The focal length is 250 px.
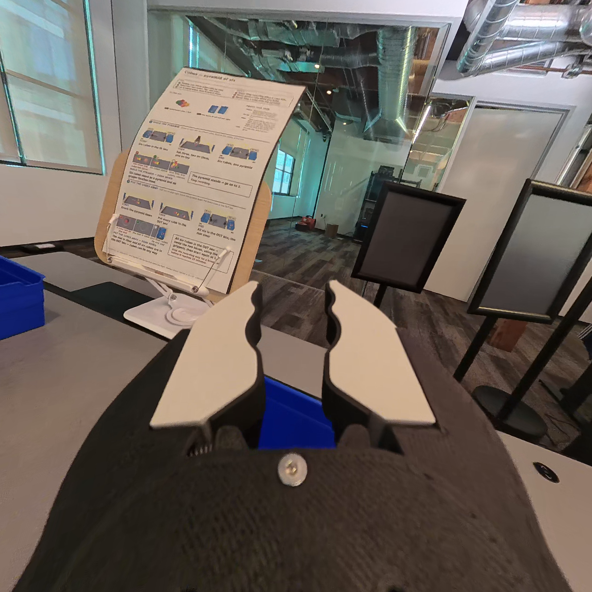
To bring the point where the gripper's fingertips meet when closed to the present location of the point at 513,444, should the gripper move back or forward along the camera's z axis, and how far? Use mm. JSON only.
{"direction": "forward", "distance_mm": 335}

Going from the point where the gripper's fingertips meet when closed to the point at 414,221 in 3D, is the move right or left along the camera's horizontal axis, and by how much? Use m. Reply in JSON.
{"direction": "right", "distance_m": 0.364}

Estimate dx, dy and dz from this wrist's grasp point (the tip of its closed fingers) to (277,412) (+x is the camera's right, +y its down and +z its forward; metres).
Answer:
(-0.023, 0.160, 0.183)

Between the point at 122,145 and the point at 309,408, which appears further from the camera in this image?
the point at 122,145

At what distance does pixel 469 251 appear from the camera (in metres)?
3.475

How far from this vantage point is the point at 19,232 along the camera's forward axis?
2347 millimetres

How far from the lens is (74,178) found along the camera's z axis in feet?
8.634

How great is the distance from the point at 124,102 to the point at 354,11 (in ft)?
8.208

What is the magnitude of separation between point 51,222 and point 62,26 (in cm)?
176.1

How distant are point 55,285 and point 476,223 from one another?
4.186 meters

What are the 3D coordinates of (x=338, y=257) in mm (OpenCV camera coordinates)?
(825, -753, 4836)

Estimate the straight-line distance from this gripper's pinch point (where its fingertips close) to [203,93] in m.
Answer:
0.565

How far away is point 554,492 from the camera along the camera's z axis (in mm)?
405

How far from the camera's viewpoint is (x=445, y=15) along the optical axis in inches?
73.09

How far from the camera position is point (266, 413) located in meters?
0.334

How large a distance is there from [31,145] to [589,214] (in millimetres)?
3755

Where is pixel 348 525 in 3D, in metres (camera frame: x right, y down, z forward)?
(0.009, 0.040, 0.043)

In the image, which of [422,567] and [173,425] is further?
[173,425]

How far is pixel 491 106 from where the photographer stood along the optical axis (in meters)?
2.930

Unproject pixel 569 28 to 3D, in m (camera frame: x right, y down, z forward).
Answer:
(2.258, -2.212, 2.054)

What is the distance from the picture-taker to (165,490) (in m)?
0.047

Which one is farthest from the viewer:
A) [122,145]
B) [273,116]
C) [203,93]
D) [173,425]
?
[122,145]

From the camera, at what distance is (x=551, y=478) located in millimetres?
428

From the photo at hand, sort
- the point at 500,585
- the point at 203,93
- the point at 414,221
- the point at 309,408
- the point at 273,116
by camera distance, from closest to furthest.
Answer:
the point at 500,585 → the point at 309,408 → the point at 273,116 → the point at 203,93 → the point at 414,221

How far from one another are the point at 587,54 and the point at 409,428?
4.284 meters

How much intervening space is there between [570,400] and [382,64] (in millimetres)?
4344

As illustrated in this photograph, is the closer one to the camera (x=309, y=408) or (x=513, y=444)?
(x=309, y=408)
